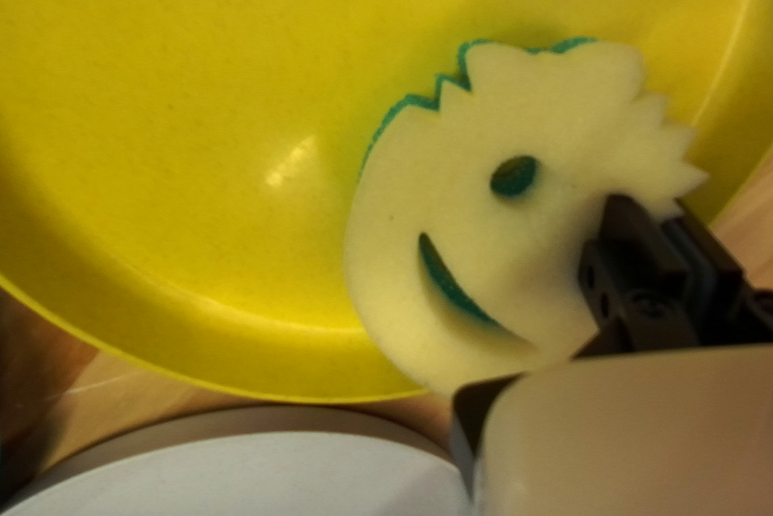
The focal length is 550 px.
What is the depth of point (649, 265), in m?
0.122
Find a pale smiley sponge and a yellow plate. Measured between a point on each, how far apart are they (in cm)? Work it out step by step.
Pale smiley sponge: pixel (501, 158), depth ≈ 14.2 cm
Yellow plate: pixel (157, 99), depth ≈ 14.9 cm
Gap in the image plane ≈ 9.3 cm
Depth gap = 14.9 - 14.2 = 0.7 cm
Distance = √(gap in the image plane² + depth gap²) = √(9.3² + 0.7²) = 9.3 cm
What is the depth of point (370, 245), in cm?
15.0
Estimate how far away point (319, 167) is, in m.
0.172
